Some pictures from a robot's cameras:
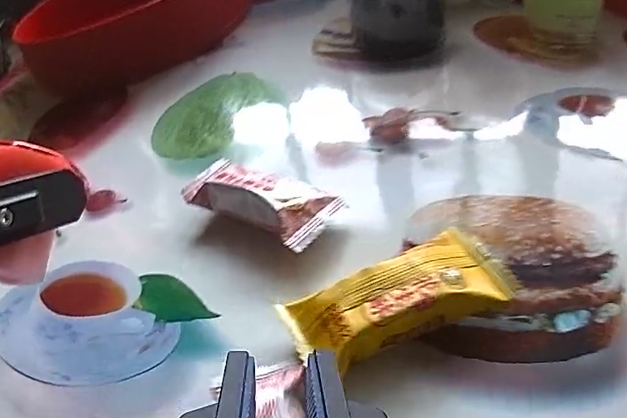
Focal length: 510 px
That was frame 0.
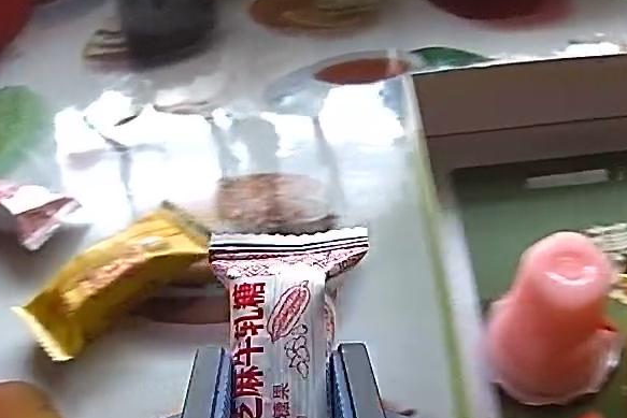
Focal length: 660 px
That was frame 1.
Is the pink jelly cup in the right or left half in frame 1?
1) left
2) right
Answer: 2
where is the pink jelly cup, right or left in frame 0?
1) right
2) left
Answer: 2
